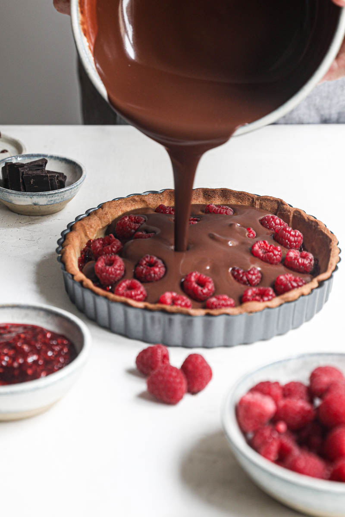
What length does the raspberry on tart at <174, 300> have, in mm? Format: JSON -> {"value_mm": 23}
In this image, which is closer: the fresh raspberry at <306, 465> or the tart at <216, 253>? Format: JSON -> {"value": "fresh raspberry"}
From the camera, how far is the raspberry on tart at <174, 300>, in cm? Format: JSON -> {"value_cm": 59.9}
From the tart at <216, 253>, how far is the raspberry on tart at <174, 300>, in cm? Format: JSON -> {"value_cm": 6.6}
